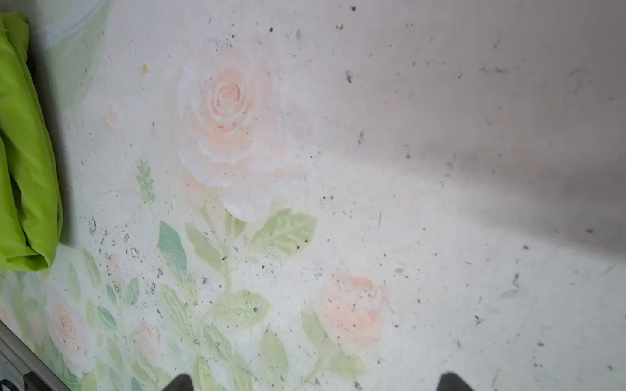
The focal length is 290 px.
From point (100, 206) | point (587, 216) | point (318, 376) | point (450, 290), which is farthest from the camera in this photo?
point (100, 206)

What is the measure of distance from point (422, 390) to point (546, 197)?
117 mm

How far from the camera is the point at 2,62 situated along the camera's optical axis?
0.930 ft

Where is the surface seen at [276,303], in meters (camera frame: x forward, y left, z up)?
(0.206, 0.026, -0.074)

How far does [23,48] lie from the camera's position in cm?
29.7

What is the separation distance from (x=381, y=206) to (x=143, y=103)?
211 millimetres

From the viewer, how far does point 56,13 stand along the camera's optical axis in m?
0.293

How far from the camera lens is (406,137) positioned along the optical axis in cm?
15.4

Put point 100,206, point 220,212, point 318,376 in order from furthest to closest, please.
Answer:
point 100,206 → point 220,212 → point 318,376

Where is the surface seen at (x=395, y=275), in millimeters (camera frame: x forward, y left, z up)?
(163, -47, -43)

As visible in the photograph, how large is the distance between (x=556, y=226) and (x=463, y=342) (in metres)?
0.070

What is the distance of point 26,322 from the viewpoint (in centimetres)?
42.8

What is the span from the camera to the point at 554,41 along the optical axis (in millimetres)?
124

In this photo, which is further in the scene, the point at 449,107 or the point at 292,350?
the point at 292,350

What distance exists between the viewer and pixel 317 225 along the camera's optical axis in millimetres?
184

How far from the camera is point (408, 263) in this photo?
159 mm

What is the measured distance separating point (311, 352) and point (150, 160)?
0.196 meters

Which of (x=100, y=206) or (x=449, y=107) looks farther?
(x=100, y=206)

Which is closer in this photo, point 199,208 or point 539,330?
point 539,330

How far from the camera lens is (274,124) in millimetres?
191

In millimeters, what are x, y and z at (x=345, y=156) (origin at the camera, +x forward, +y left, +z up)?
(170, -19, 20)

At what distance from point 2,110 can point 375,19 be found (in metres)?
0.355

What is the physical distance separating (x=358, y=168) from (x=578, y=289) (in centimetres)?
11.4
